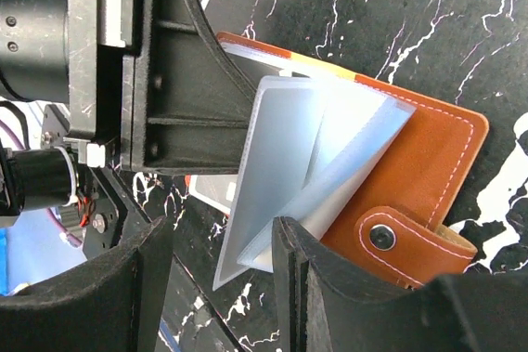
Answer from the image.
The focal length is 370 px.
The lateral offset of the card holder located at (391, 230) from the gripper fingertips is 6.7 centimetres to the right.
